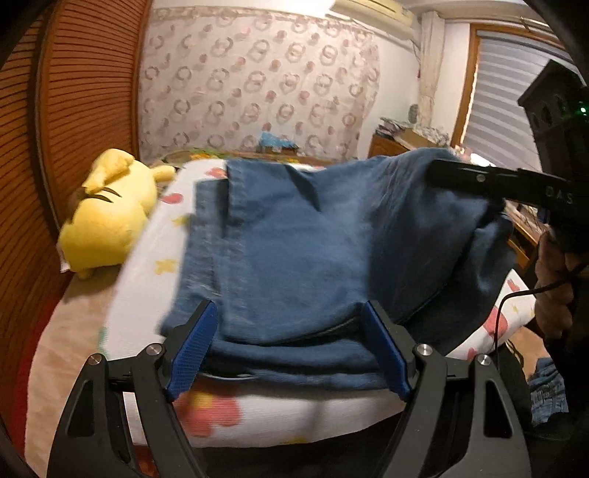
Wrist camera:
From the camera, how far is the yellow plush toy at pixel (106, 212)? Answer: 35.0 centimetres or so.
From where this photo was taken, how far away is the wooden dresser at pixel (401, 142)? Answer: About 175.7 centimetres from the camera.
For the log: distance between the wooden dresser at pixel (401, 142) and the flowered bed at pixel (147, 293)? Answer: About 220.7 centimetres, straight-line.
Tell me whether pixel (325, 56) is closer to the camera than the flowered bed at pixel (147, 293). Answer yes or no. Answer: No
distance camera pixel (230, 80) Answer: It's about 151.9 centimetres away.
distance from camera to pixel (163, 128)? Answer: The camera is 160.3 centimetres from pixel (163, 128).
